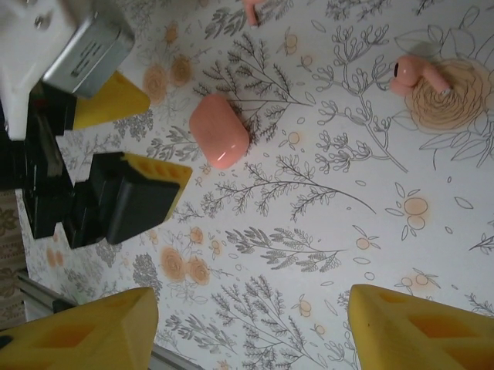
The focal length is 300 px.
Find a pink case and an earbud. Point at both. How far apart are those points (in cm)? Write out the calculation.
Pink case: pixel (220, 134), depth ≈ 24.1 cm
Earbud: pixel (411, 67), depth ≈ 16.3 cm
Offset in the image plane ≈ 11.4 cm
Depth offset = 24.1 - 16.3 = 7.8 cm
Straight-line distance = sqrt(offset in the image plane^2 + depth offset^2) = sqrt(11.4^2 + 7.8^2) = 13.8 cm
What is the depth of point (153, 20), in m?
0.301
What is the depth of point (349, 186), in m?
0.206
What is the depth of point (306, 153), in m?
0.222
